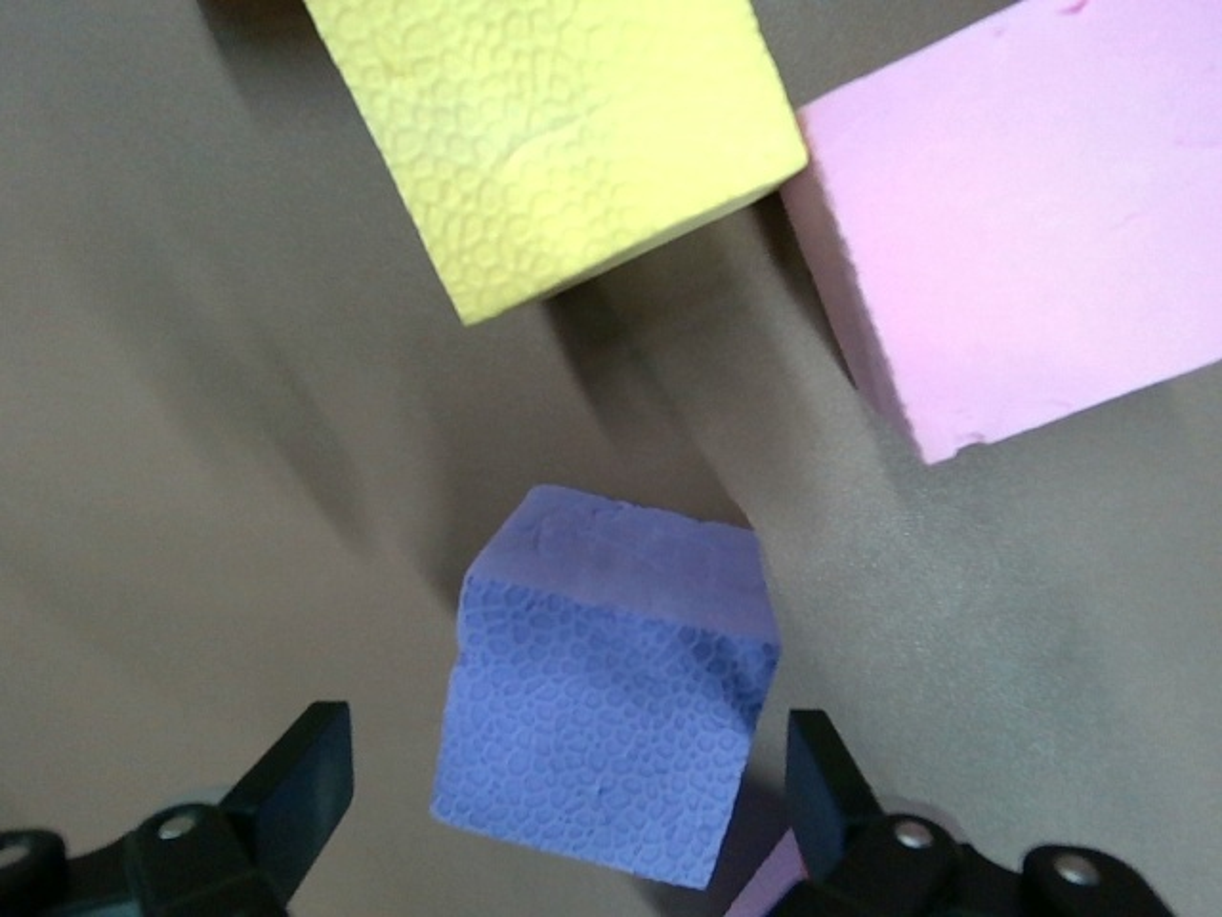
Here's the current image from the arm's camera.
Query: Estimate the purple foam cube at x=608, y=717's real width, not how big it looks in the image.
Result: 5.8cm
Query: Which is further off, the purple foam cube at x=608, y=717 or the pale pink foam cube at x=1022, y=230?
Result: The purple foam cube
Query: Give an estimate of the distance between the pale pink foam cube at x=1022, y=230 and the purple foam cube at x=608, y=717.
Result: 10.8cm
